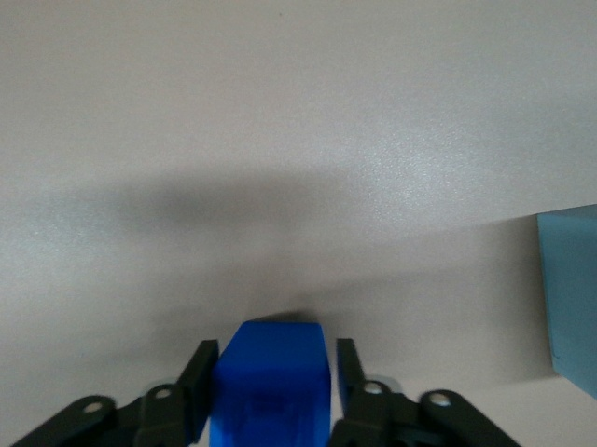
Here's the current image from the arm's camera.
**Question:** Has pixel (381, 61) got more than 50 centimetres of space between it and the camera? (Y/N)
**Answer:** N

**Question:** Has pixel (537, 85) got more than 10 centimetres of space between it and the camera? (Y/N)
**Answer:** Y

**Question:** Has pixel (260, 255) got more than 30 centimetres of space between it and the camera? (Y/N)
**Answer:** N

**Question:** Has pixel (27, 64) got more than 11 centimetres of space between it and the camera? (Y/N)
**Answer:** Y

